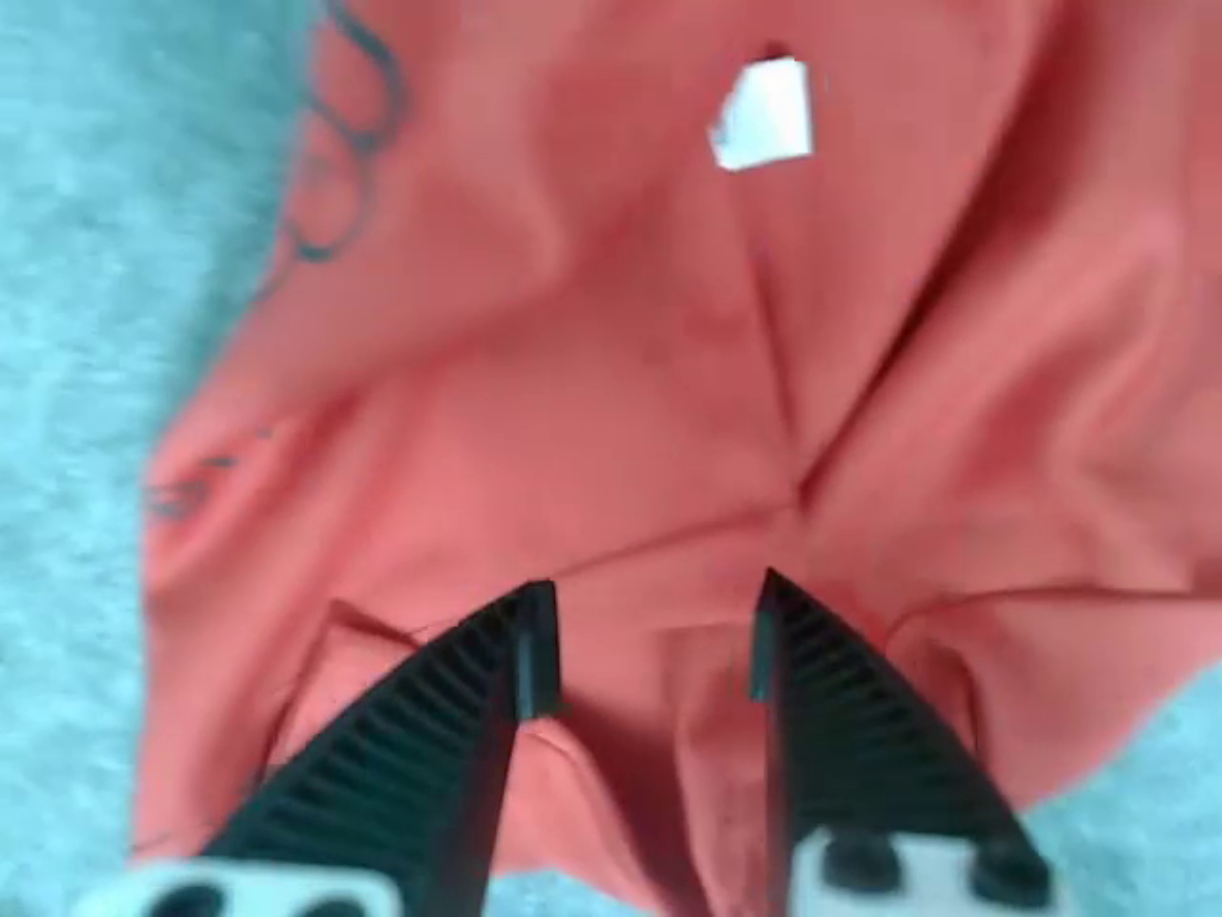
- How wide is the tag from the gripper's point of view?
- ~1.5 cm
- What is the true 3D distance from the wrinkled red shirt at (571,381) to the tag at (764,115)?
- ~5.6 cm
